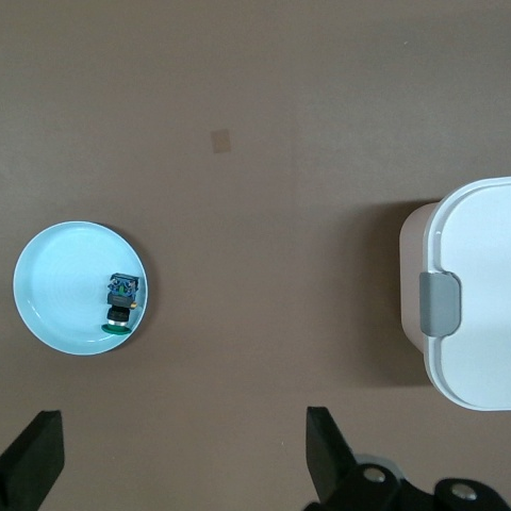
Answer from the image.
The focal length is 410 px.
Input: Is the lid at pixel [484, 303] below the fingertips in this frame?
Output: no
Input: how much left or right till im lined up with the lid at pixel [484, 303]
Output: right by 0.277 meters
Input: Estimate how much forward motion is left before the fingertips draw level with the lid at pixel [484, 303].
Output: about 0.239 meters
